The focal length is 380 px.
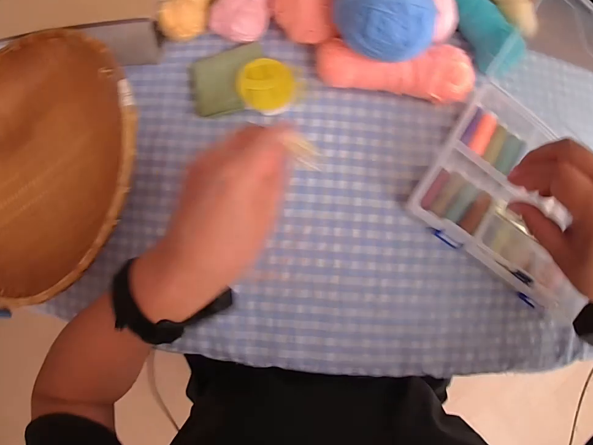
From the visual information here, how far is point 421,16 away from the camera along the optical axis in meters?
0.263

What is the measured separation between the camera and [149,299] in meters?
0.247

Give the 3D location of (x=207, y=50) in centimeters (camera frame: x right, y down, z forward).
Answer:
(-10.4, -19.3, 39.0)

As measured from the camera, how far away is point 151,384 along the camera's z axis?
39.8 cm

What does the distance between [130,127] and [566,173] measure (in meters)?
0.345

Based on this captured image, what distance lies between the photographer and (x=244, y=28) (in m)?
0.353

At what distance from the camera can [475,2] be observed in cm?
33.8

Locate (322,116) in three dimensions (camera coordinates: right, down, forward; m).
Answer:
(0.026, -0.109, 0.379)

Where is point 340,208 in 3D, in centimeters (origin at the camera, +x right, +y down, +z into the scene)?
(4.3, -1.4, 37.3)

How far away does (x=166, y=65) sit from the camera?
386mm

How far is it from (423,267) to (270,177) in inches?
7.75

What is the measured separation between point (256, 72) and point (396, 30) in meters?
0.159

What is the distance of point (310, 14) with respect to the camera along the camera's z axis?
325 mm

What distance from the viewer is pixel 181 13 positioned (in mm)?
344

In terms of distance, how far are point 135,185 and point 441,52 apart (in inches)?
13.47

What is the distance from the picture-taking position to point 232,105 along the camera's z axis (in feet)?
1.208
